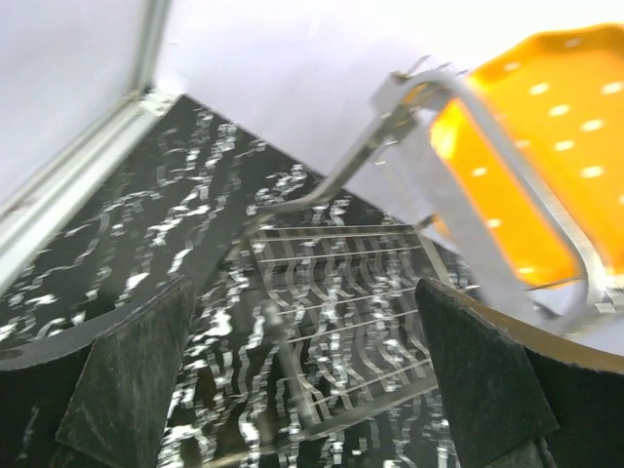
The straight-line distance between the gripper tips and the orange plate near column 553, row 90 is 27.7 centimeters.
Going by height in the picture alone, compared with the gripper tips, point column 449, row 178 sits higher.
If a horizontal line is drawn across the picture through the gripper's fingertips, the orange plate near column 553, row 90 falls above it.
